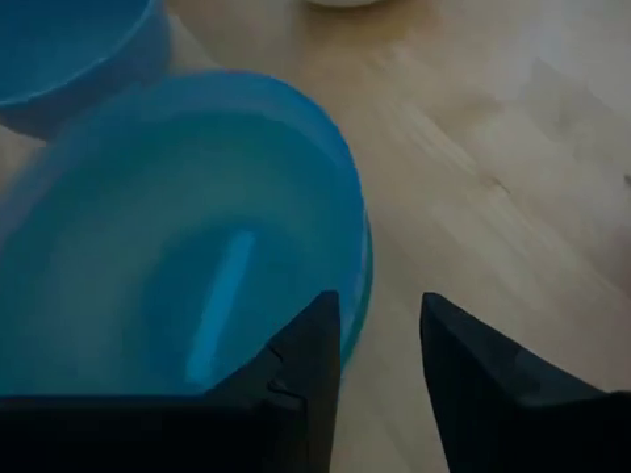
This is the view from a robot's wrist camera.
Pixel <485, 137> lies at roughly 0.26 m from the camera.
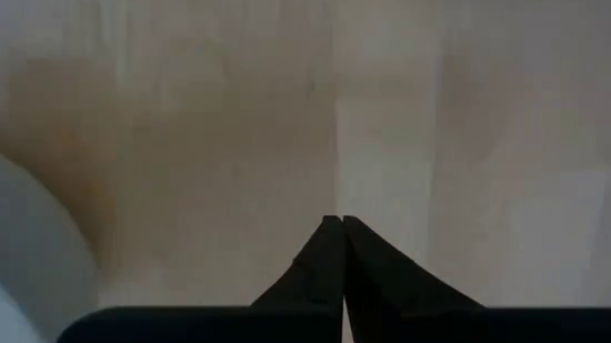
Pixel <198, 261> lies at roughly 0.18 m from the camera.
